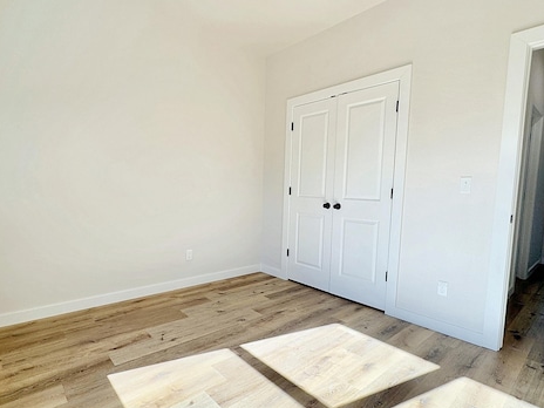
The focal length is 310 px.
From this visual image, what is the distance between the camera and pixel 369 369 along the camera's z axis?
6.26 ft

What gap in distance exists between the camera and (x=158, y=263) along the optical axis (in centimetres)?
313

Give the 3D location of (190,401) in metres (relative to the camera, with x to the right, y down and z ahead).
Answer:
(-0.43, 1.04, 1.56)

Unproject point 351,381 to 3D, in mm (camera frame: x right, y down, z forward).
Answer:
(457, 1041, 1783)

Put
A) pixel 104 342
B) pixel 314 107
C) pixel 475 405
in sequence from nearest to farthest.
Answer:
pixel 475 405 → pixel 104 342 → pixel 314 107

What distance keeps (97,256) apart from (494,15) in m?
3.60

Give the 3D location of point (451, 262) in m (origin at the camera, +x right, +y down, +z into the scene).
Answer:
(1.38, 0.45, 2.43)

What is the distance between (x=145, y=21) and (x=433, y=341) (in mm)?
3664

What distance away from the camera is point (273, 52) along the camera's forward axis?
3.79m

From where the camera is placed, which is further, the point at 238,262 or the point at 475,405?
the point at 238,262

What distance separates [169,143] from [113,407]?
2.33 m

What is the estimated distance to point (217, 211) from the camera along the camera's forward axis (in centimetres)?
357

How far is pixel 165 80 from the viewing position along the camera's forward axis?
3.06 m

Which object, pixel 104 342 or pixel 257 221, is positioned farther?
pixel 257 221

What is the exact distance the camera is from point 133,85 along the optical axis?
9.36ft

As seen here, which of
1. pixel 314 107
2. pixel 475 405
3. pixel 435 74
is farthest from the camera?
pixel 314 107

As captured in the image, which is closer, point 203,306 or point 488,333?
point 488,333

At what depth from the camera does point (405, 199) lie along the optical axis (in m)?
2.66

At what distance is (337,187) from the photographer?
10.4 feet

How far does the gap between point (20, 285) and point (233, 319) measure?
174cm

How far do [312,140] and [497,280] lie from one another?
6.79 ft

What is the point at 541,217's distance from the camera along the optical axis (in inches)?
177

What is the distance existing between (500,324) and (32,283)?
3.57 m
